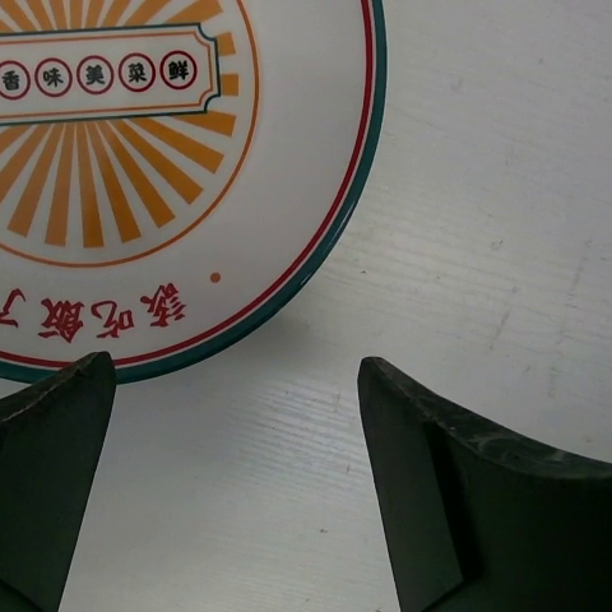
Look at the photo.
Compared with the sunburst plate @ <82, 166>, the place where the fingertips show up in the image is lower.
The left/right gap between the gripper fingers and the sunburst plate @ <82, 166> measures 5.4 centimetres left.
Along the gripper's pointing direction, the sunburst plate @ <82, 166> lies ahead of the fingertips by 6.7 centimetres.
